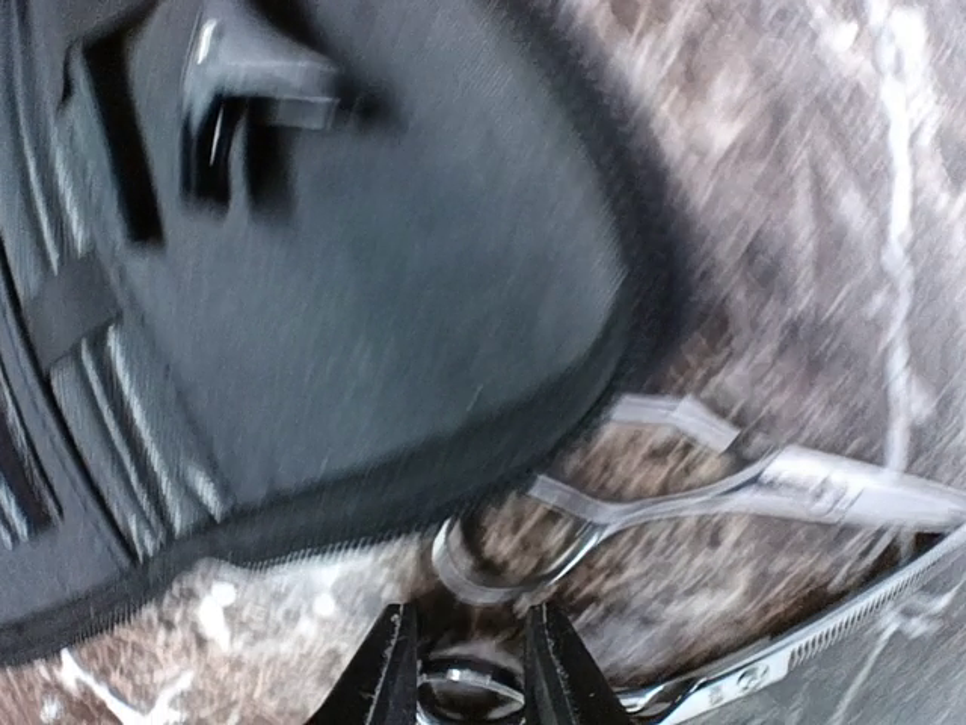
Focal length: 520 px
Would nudging the scissors at x=790, y=482 a little to the right in the camera's view make the gap between the scissors at x=790, y=482 and the gripper larger or smaller?
larger
If the black case at x=296, y=328 were pushed to the right in the image, would it end up nearer the photo's centre?
yes
Would the scissors at x=790, y=482 sit on the left once the photo is rotated through 180 degrees?
yes
